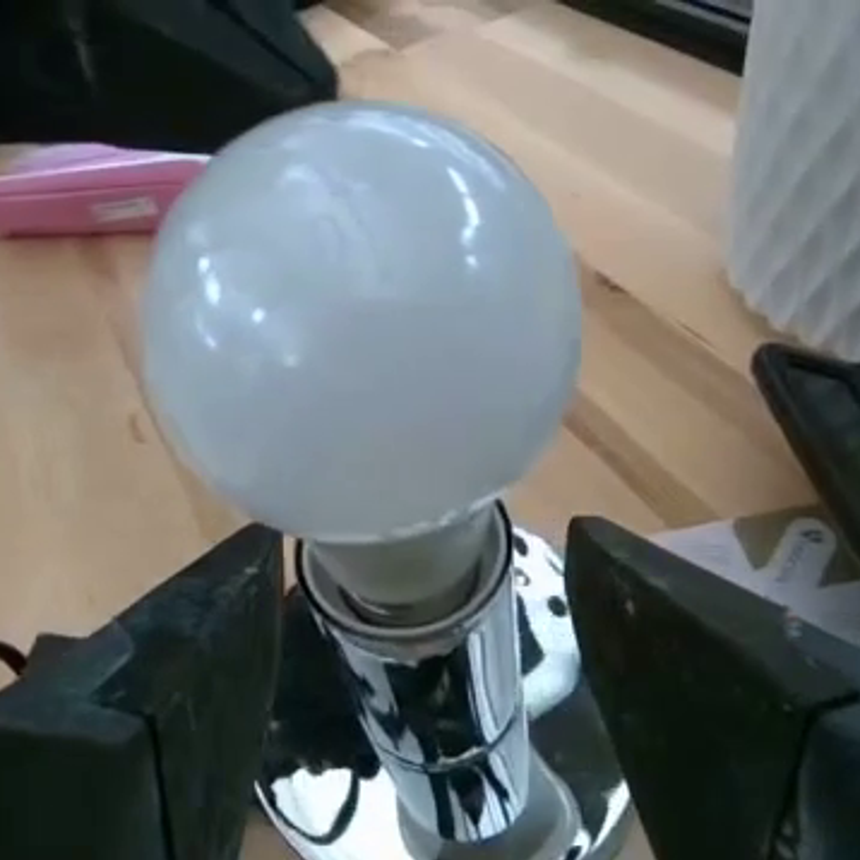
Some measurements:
**What about the chrome lamp socket near x=419, y=685, within 1 cm of the jaw tips? Return a boolean.**
false

**depth of the lightbulb near x=361, y=313
Roughly is fine. Reply in plain English.**
The camera is 7 cm from the lightbulb near x=361, y=313.

**Which direction and how far sideways to align the fingertips with the lightbulb near x=361, y=313? Roughly is fine. Reply in plain English.**
1 cm to the left, more or less.

